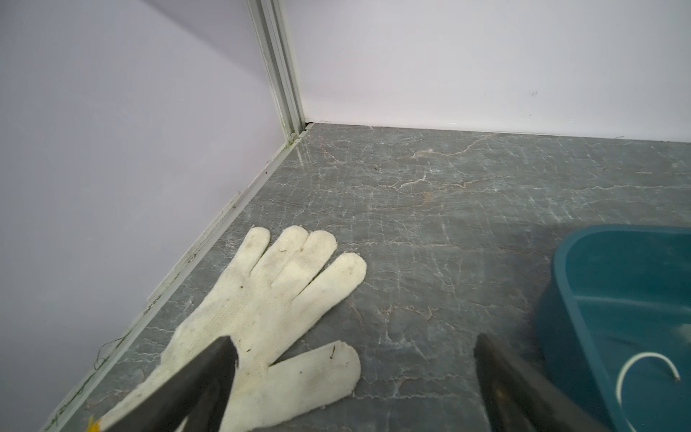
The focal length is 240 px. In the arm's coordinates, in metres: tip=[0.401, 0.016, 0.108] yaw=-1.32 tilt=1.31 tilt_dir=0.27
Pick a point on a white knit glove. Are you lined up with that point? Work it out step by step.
White knit glove: at (269, 299)
Where the gripper would land if it went straight down: (362, 414)
Offset right in the picture ≈ -0.077 m
Offset up in the picture ≈ 0.077 m
Picture right, in the arm's axes = (cos(yaw), sin(yaw)) = (cos(-1.32), sin(-1.32)) = (0.248, -0.969)
Picture up, in the arm's axes = (-sin(yaw), cos(yaw)) = (0.969, 0.248)
Move = offset right · picture right + offset up · picture up = -0.077 · (0.248, -0.969) + 0.077 · (0.969, 0.248) = (0.056, 0.094) m
Target = tip + move = (0.401, 0.016) + (0.056, 0.094) = (0.457, 0.110) m
Distance to move = √(0.056² + 0.094²) = 0.109 m
Lined up (within 0.02 m)? 0.109 ≥ 0.02, so no
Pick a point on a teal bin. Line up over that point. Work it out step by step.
Teal bin: at (560, 299)
Where the gripper would land if it went straight down: (362, 414)
Offset right in the picture ≈ 0.111 m
Offset up in the picture ≈ 0.029 m
Picture right, in the arm's axes = (cos(yaw), sin(yaw)) = (cos(-1.32), sin(-1.32)) = (0.248, -0.969)
Picture up, in the arm's axes = (-sin(yaw), cos(yaw)) = (0.969, 0.248)
Move = offset right · picture right + offset up · picture up = 0.111 · (0.248, -0.969) + 0.029 · (0.969, 0.248) = (0.056, -0.100) m
Target = tip + move = (0.401, 0.016) + (0.056, -0.100) = (0.457, -0.084) m
Distance to move = √(0.056² + (-0.100)²) = 0.115 m
Lined up before the move (within 0.02 m)? 0.115 ≥ 0.02, so no
